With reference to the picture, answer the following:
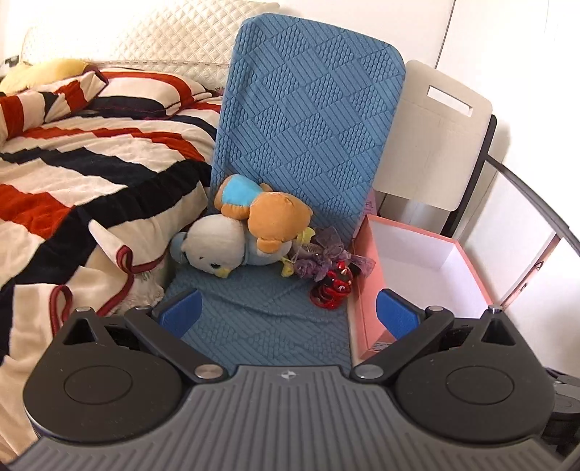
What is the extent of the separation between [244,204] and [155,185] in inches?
7.20

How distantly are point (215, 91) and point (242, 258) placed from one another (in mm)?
904

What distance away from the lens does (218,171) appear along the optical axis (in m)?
0.592

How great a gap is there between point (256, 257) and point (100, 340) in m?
0.476

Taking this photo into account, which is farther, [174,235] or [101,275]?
[174,235]

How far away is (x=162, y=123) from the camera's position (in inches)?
27.45

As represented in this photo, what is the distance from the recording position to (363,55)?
1.478 feet

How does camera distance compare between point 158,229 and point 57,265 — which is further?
point 158,229

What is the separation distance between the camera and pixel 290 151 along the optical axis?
22.29 inches

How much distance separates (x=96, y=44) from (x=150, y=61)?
0.367 meters

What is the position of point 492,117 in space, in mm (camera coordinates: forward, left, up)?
(553, -557, 316)

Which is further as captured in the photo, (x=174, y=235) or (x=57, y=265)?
(x=174, y=235)

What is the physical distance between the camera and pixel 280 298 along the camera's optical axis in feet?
1.793

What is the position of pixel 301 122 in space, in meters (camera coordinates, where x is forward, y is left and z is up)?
(0.534, -0.020, 0.226)

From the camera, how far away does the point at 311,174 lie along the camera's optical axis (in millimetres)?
587

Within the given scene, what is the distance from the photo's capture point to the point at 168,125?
695mm

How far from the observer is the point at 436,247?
697 mm

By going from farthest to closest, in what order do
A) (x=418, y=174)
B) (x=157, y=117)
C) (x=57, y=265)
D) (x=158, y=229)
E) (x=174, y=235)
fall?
(x=157, y=117)
(x=418, y=174)
(x=174, y=235)
(x=158, y=229)
(x=57, y=265)

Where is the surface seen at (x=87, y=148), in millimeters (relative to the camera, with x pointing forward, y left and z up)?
(506, 495, 204)

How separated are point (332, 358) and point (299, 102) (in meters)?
0.497

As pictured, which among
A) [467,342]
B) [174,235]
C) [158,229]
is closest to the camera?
[467,342]

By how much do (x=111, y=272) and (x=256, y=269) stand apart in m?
0.325

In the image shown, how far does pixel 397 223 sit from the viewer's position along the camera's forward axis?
2.232 feet
